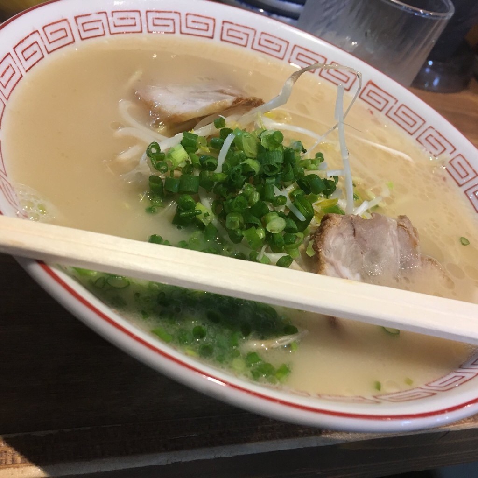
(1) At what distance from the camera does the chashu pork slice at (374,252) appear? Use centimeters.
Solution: The depth is 24.5 cm.
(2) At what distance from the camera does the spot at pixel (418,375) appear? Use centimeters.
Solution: The depth is 21.9 cm.
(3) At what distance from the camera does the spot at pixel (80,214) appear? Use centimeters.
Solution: The depth is 22.9 cm.
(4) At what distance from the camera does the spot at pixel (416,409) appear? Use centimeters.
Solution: The depth is 18.8 cm.
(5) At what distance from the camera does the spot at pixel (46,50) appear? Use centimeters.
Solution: The depth is 26.7 cm.
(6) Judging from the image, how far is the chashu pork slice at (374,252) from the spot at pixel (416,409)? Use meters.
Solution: Looks like 0.073 m.
